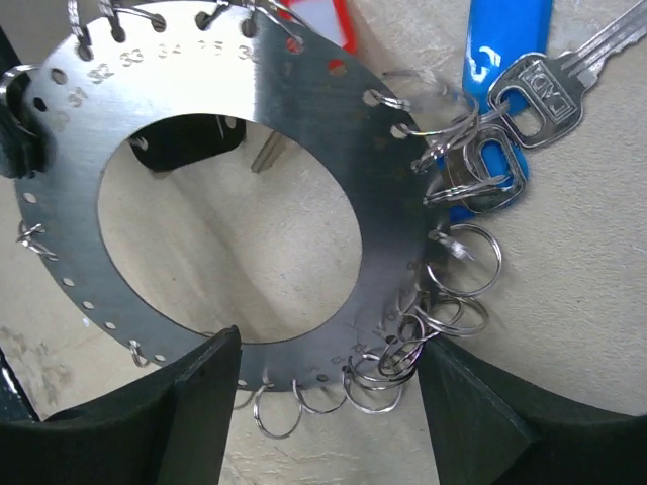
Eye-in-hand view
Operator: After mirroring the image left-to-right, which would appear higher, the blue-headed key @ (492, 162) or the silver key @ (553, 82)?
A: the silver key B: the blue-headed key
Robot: A
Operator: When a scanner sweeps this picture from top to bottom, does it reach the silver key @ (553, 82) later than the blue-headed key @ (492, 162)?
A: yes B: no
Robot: B
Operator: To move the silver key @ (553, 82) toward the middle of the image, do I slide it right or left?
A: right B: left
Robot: B
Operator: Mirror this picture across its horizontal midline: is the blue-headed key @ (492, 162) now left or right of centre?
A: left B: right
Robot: B
